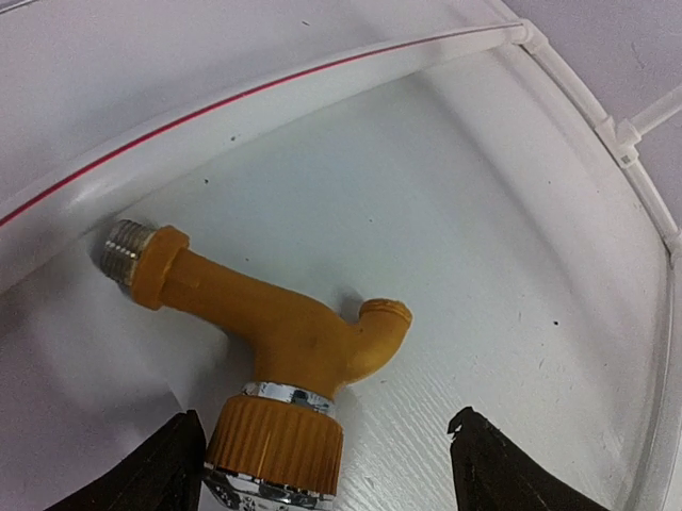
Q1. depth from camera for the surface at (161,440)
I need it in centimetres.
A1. 7.2 centimetres

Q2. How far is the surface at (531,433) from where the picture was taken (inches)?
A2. 6.1 inches

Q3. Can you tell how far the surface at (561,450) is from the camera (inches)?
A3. 6.2 inches

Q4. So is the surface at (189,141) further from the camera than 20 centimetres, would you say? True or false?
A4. false

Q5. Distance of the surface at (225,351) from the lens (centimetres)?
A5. 12.0 centimetres

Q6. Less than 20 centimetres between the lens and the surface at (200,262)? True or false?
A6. true

